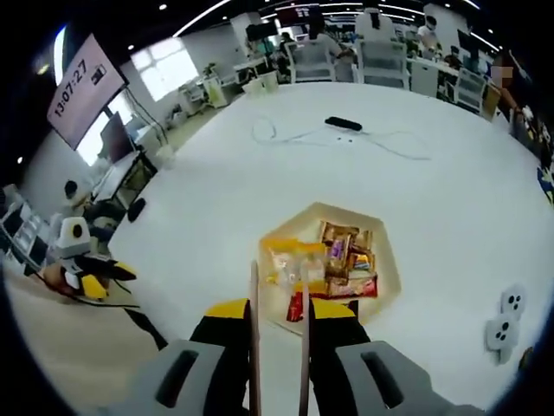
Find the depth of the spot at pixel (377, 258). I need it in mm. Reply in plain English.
Looking through the camera, the spot at pixel (377, 258) is about 241 millimeters away.
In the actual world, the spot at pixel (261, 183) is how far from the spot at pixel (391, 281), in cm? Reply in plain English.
The real-world distance between the spot at pixel (261, 183) and the spot at pixel (391, 281) is approximately 32.7 centimeters.
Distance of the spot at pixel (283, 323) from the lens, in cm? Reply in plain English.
Seen from the camera, the spot at pixel (283, 323) lies at a depth of 22.5 centimeters.
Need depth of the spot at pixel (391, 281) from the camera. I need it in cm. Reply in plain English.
The depth of the spot at pixel (391, 281) is 20.5 centimeters.
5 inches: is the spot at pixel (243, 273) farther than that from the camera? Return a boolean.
True
